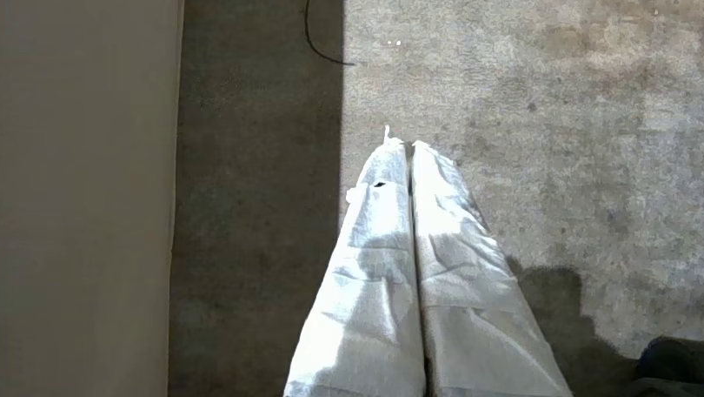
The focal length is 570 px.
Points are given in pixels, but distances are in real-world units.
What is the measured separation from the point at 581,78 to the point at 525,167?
11.2 centimetres

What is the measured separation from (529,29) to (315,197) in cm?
29.1

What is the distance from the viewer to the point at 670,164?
59.8cm

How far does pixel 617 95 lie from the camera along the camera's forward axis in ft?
1.958

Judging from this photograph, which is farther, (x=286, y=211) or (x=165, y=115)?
(x=286, y=211)

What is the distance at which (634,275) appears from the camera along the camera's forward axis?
60.2 centimetres

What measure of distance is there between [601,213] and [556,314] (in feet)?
0.387

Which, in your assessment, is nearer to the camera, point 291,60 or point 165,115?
point 165,115

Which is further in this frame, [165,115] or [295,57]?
[295,57]

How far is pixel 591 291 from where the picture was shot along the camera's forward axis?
603mm

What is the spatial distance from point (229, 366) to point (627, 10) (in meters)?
0.573

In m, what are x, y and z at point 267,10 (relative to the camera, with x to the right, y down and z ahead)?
(-0.091, -0.201, 0.598)

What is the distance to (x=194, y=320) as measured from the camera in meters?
0.604

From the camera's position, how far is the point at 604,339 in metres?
0.605

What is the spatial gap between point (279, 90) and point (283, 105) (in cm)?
1.6

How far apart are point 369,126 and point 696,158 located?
351 mm

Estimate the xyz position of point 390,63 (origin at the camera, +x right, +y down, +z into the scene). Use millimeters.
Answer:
(41, -144, 599)

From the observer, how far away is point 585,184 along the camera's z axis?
1.968ft

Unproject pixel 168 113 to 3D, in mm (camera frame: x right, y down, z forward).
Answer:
(-131, -60, 401)

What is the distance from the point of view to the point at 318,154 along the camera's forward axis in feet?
1.970

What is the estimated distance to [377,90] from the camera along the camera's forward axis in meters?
0.600
